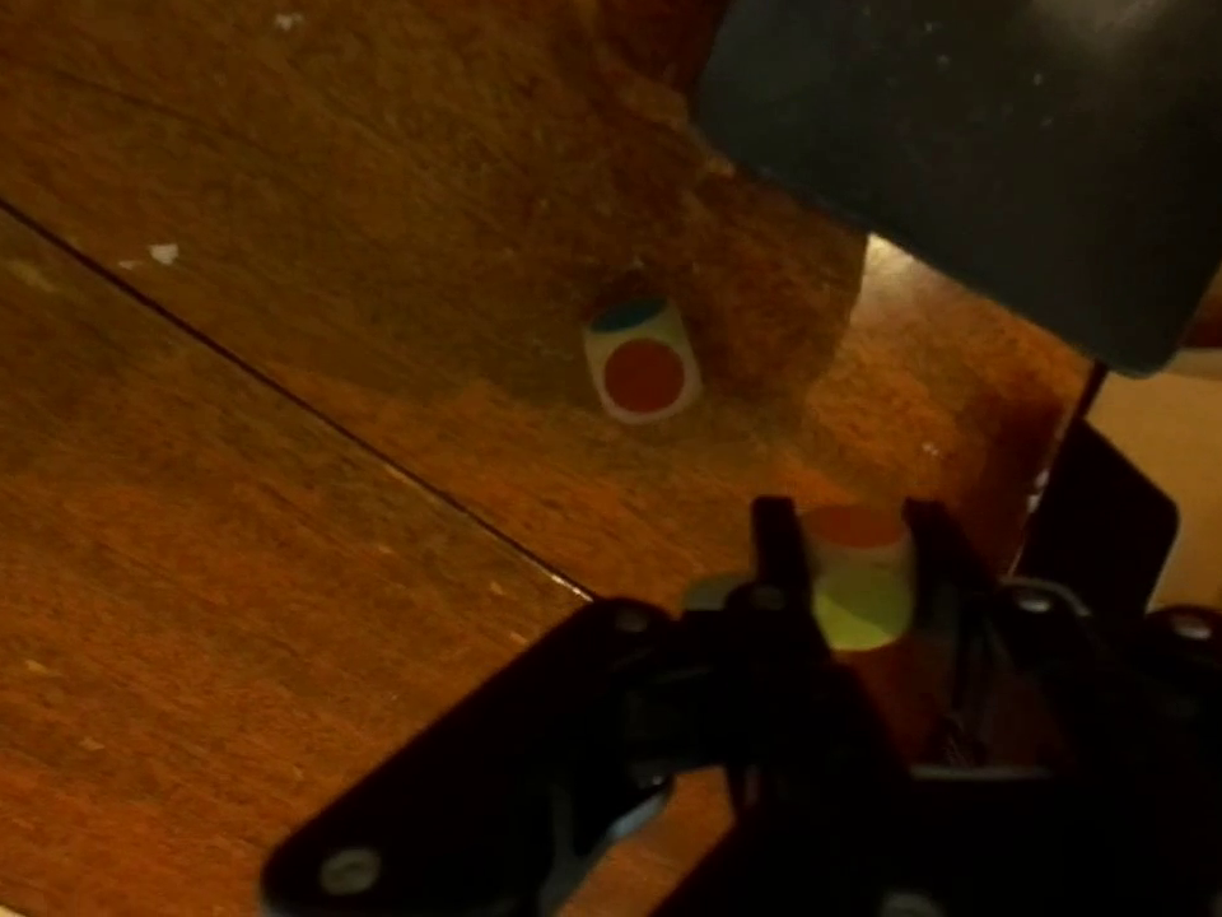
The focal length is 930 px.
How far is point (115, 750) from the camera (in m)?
0.234
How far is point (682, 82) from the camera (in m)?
0.171
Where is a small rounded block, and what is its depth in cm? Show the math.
Pixel: (635, 339)
Edge pixels: (622, 303), (660, 418)
Size in the image = √((660 - 622)² + (418 - 303)²) = 121 px
Actual size ≈ 2.3 cm
Depth = focal length · actual size / size in the image = 930 · 2.3 / 121 = 17.7 cm
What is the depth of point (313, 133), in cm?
16.9
